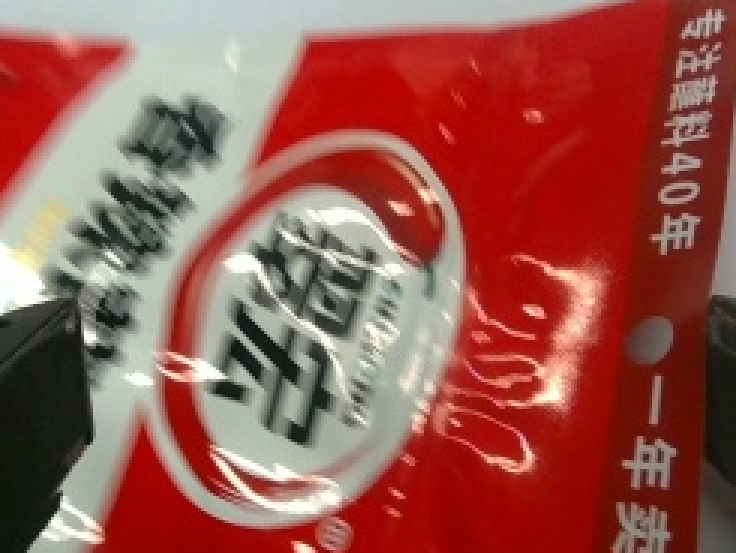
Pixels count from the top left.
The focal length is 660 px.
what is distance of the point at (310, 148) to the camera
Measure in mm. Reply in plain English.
In this image, the depth of the point at (310, 148) is roughly 154 millimetres.

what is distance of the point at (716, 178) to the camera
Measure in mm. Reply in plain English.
In this image, the depth of the point at (716, 178) is roughly 114 millimetres.

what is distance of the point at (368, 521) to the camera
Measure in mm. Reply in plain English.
In this image, the depth of the point at (368, 521) is roughly 109 millimetres.

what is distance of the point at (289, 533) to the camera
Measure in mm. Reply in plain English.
In this image, the depth of the point at (289, 533) is roughly 113 millimetres.

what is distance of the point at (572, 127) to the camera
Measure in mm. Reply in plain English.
In this image, the depth of the point at (572, 127) is roughly 131 millimetres.

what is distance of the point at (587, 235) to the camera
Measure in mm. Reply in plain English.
In this image, the depth of the point at (587, 235) is roughly 119 millimetres.

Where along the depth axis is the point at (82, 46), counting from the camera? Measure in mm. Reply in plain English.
From the lens, the point at (82, 46) is about 201 millimetres away.

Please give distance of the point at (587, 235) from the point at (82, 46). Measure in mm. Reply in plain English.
A string stretched from the point at (587, 235) to the point at (82, 46) would measure 166 millimetres.

